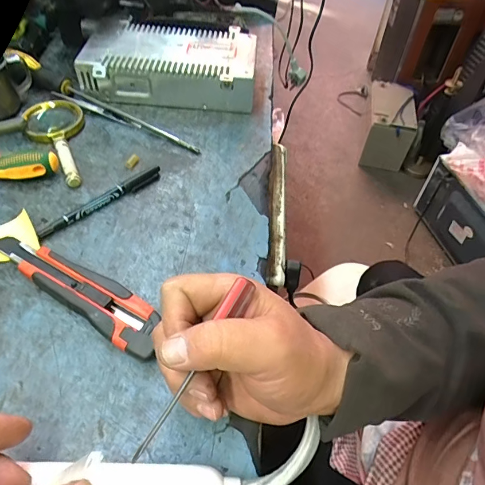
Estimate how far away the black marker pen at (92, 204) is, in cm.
40.6
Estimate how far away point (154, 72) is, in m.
0.515
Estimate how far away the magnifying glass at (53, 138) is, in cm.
45.3
